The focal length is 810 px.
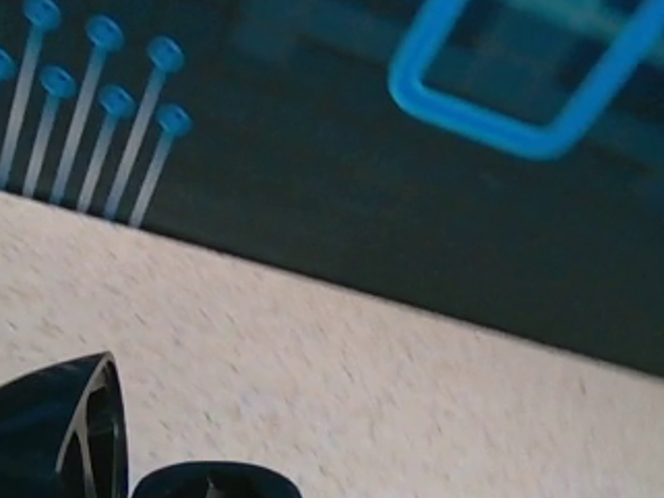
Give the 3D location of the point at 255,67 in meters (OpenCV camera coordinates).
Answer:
(-0.046, -0.107, 0.488)

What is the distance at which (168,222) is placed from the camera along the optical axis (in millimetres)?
548

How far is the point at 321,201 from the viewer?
55.5 centimetres

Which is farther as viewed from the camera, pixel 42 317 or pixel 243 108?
pixel 243 108

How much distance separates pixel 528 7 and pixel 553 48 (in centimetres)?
3.3

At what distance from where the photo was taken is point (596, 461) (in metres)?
0.58

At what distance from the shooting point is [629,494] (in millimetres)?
574

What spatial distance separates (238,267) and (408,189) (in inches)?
4.95

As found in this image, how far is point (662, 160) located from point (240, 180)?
0.28m

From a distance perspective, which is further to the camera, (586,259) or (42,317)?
(586,259)

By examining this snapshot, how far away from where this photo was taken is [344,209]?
56.1 centimetres

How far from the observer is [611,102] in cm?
53.6

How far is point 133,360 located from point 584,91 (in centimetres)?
31.8

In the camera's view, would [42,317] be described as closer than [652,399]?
Yes

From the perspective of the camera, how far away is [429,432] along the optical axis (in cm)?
52.5

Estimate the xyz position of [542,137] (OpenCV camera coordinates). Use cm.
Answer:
(13.1, -6.9, 54.5)

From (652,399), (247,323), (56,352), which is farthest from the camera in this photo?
(652,399)

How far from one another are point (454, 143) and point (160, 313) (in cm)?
21.6

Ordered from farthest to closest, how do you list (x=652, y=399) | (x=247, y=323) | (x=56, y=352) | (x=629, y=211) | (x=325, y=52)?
1. (x=652, y=399)
2. (x=629, y=211)
3. (x=247, y=323)
4. (x=325, y=52)
5. (x=56, y=352)

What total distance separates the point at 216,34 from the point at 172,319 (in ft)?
0.56

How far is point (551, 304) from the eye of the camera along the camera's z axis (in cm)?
64.0

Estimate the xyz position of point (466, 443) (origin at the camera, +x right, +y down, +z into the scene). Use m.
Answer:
(0.087, 0.127, 0.535)

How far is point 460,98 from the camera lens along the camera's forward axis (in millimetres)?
520
